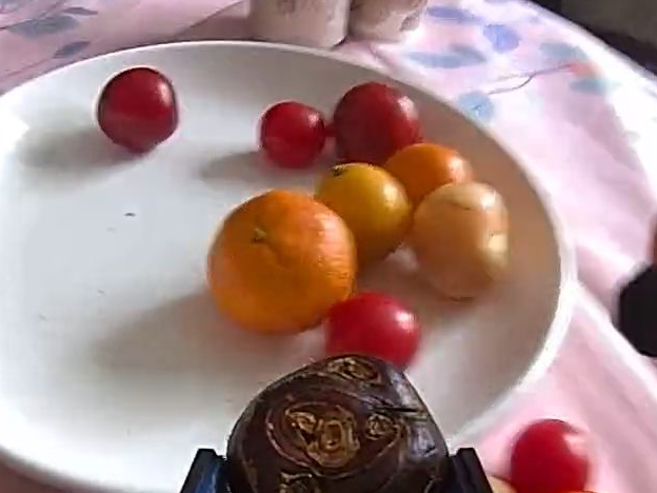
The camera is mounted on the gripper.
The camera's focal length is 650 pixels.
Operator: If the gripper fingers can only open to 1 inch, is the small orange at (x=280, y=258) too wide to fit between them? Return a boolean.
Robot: true
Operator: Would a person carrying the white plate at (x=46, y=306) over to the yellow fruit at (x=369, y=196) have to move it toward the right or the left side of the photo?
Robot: right
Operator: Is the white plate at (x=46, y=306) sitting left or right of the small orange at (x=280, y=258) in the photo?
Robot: left
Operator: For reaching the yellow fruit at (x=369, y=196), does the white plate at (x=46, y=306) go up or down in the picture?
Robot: up
